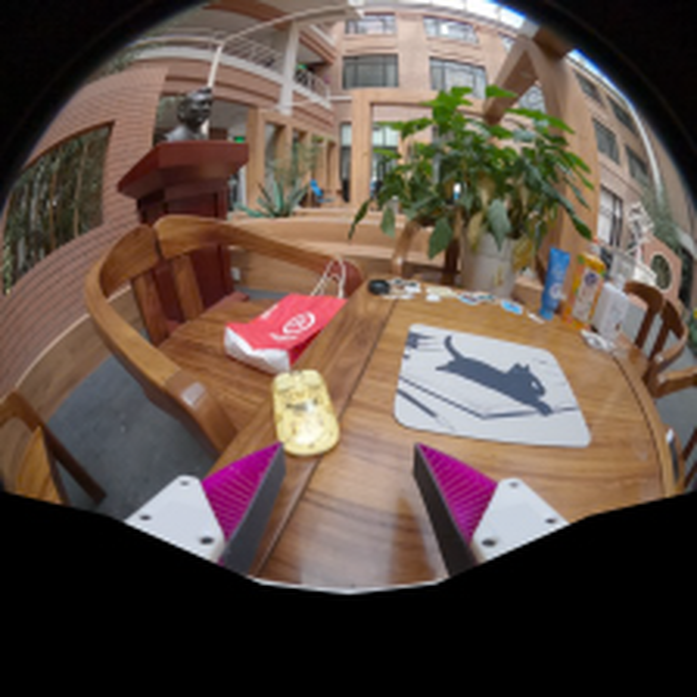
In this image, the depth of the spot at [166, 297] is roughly one hundred thirty centimetres.
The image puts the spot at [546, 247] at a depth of one hundred thirty-three centimetres.
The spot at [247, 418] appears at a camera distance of forty-six centimetres.
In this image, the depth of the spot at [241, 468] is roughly twelve centimetres.
